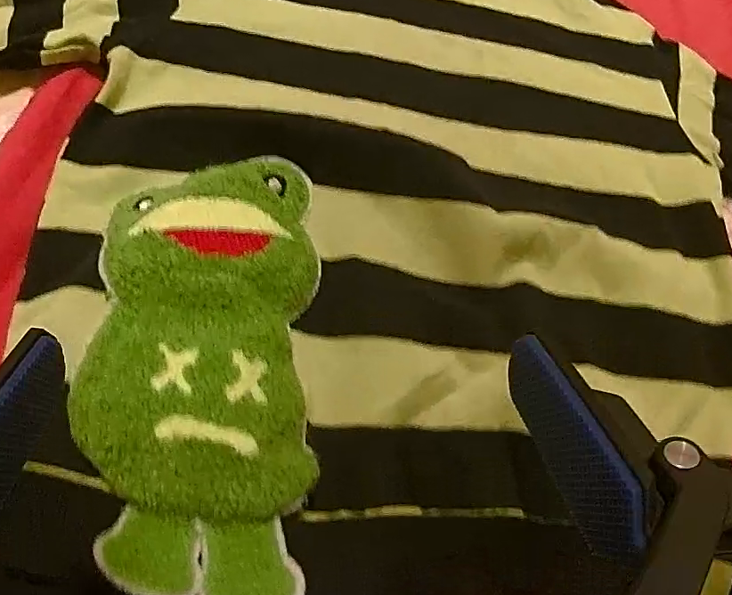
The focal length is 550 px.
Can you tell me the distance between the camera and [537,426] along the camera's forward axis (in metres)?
0.110

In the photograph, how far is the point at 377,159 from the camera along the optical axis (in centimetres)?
29.1

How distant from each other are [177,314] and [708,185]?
351mm

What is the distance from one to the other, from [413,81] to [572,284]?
0.530 ft

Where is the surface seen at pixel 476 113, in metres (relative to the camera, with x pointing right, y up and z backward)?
(0.073, 0.114, -0.333)

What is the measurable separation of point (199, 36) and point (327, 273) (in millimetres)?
173

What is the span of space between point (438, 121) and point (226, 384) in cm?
21.0

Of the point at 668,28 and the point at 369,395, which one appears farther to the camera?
the point at 668,28

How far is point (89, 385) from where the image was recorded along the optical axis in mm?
182

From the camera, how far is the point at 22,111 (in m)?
0.257

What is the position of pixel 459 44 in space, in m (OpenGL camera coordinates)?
(0.071, 0.174, -0.356)

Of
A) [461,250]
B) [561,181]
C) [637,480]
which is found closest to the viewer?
[637,480]

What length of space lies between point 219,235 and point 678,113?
0.361 meters

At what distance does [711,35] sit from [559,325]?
420mm

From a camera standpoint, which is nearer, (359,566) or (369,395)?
(359,566)

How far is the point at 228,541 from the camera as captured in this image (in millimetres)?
179

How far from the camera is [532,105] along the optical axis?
34.4 cm

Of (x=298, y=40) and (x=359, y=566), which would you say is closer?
(x=359, y=566)

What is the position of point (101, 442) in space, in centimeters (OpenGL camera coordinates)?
(-9.1, -5.5, -17.5)

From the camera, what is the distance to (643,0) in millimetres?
442

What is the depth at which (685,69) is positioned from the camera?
1.308 ft

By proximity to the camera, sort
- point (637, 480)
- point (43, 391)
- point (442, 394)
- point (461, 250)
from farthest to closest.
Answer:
point (461, 250) → point (442, 394) → point (43, 391) → point (637, 480)

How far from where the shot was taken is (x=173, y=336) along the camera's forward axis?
0.205m
